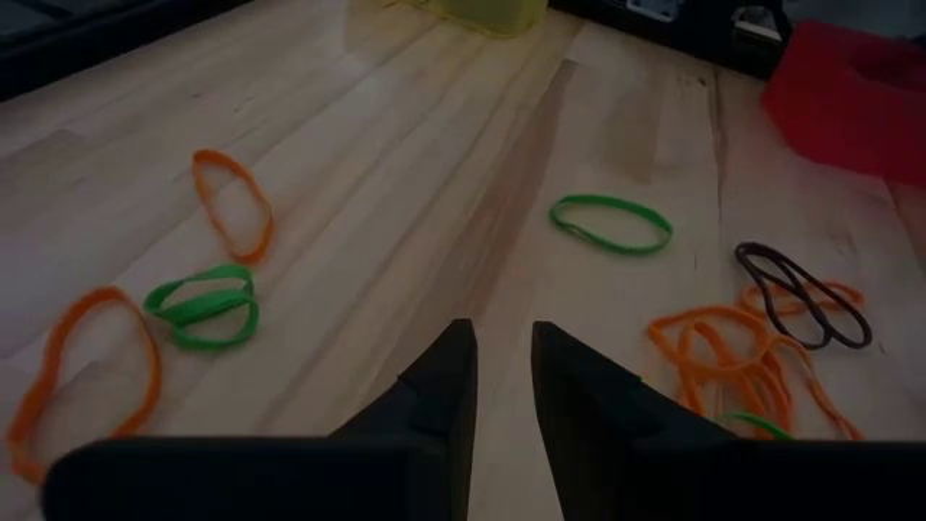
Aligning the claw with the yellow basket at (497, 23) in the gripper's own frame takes 0.6 in to the right and 4.5 in up.
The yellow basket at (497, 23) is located 14.9 in from the end effector's fingertips.
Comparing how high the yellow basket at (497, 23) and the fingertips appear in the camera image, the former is higher.
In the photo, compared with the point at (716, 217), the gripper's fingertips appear lower.
